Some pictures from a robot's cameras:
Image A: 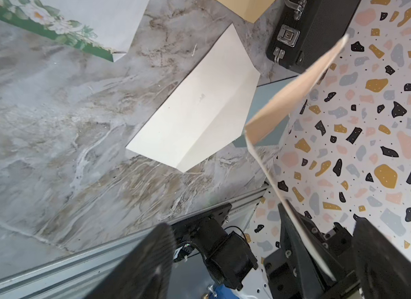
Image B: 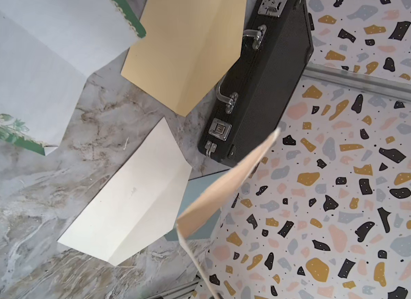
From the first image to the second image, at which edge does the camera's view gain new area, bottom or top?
Top.
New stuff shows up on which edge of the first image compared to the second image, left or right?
Left.
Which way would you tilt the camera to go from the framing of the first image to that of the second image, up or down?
Up.
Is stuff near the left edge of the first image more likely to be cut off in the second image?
Yes.
